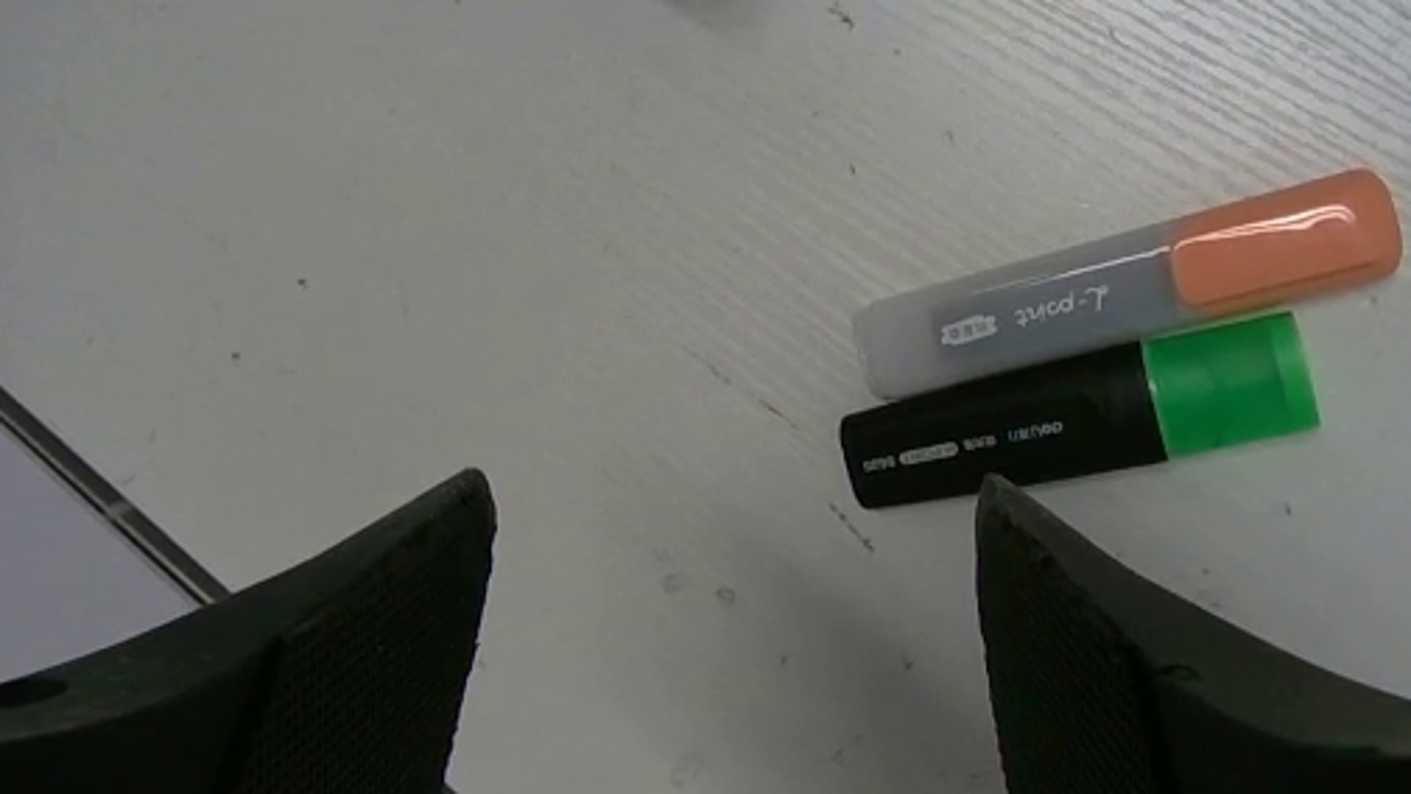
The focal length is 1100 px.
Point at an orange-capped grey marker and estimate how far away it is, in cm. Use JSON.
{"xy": [1325, 233], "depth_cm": 22.4}
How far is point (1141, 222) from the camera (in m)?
0.25
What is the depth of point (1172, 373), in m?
0.24
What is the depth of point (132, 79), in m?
0.34
